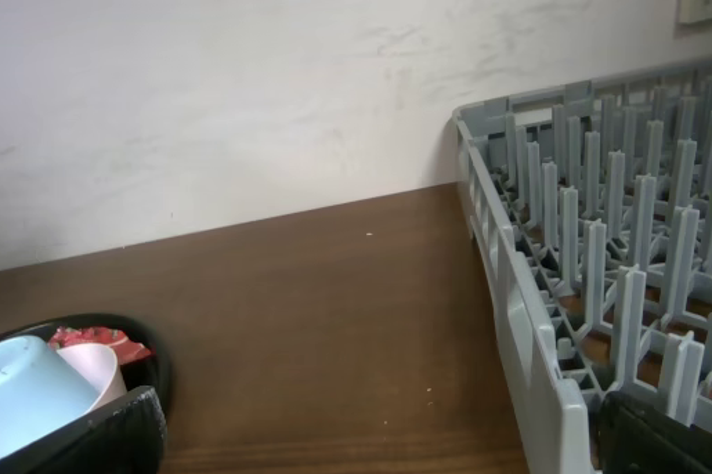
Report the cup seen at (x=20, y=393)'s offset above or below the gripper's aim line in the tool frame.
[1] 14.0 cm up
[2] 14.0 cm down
2
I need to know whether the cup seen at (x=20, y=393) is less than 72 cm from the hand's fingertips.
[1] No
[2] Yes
2
